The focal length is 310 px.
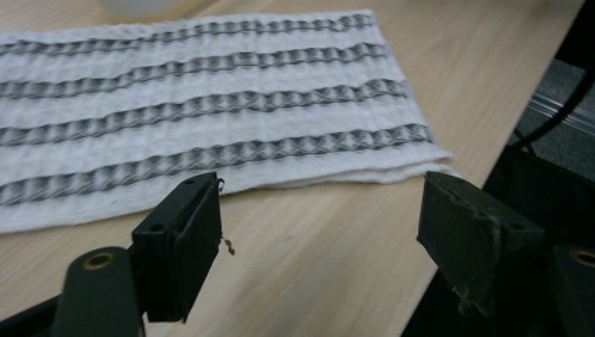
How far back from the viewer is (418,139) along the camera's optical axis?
0.525 ft

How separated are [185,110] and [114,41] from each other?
0.299 feet

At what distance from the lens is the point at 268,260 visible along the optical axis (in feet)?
0.426

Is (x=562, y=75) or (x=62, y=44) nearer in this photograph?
(x=62, y=44)

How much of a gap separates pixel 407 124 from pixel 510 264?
0.112 m

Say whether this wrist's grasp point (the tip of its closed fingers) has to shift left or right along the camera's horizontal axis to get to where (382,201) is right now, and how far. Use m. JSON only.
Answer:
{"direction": "right", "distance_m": 0.031}

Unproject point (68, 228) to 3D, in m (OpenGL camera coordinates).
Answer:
(-0.104, -0.027, -0.136)

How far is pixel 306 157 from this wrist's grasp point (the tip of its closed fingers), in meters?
0.041

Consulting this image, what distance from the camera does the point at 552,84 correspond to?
1203mm

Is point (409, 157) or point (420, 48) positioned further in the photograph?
point (420, 48)

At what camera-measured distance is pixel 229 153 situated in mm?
153

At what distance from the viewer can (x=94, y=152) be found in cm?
15.7

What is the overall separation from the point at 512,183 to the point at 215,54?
26.4cm

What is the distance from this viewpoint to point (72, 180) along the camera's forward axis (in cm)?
14.8

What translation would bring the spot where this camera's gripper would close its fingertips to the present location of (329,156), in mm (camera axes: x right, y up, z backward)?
(6, 13, -39)

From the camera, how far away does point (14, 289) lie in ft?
0.400

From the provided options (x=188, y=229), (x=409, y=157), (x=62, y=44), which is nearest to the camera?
(x=188, y=229)

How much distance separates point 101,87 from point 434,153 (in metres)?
0.196

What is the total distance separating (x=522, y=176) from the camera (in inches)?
10.52

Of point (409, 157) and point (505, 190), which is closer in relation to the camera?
point (409, 157)

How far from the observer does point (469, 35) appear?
0.216 meters

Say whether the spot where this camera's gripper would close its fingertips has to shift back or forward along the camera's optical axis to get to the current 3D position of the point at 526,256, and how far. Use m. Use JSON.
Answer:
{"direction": "back", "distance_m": 0.050}

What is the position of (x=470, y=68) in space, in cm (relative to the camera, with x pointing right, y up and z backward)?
(11.3, 6.6, -19.8)

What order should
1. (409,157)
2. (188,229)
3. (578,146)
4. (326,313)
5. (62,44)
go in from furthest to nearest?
1. (578,146)
2. (62,44)
3. (409,157)
4. (326,313)
5. (188,229)

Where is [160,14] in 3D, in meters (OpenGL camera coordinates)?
(-0.096, 0.108, -0.212)

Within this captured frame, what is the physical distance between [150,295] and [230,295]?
0.061m

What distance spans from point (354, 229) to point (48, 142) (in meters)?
0.165
